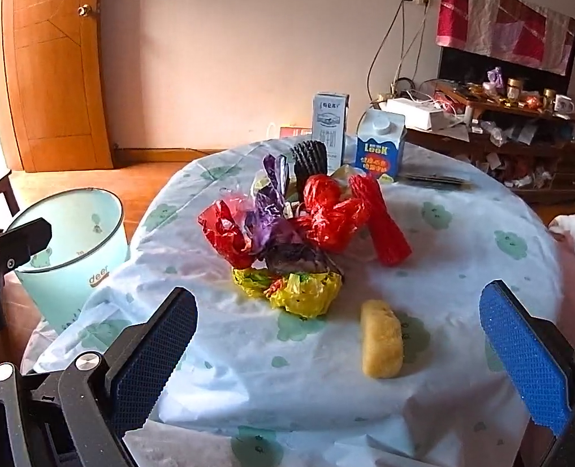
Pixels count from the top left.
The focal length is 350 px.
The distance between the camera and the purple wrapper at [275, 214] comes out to thirty-six centimetres.
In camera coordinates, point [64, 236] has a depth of fifty-six centimetres.
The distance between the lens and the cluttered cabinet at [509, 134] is one hundred forty-nine centimetres.
